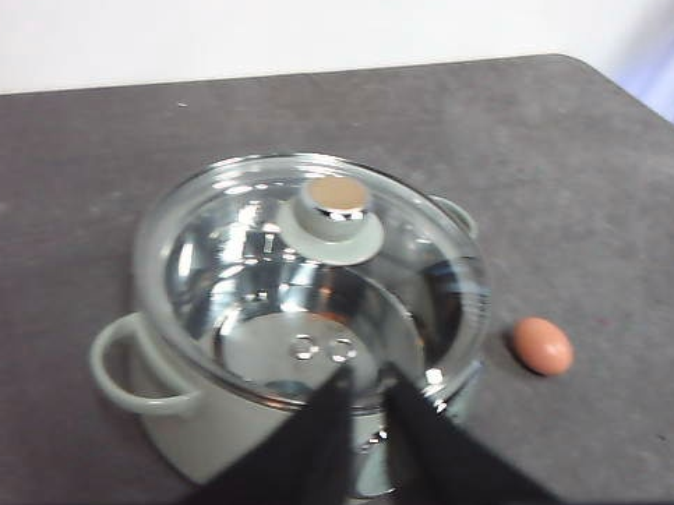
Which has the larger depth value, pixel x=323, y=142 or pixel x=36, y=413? pixel x=323, y=142
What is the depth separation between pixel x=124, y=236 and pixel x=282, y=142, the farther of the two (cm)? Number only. 16.0
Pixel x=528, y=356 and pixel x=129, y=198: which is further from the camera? pixel x=129, y=198
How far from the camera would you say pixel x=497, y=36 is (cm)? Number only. 107.8
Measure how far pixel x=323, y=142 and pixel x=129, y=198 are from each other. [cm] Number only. 24.8
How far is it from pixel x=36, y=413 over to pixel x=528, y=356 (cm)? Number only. 39.6
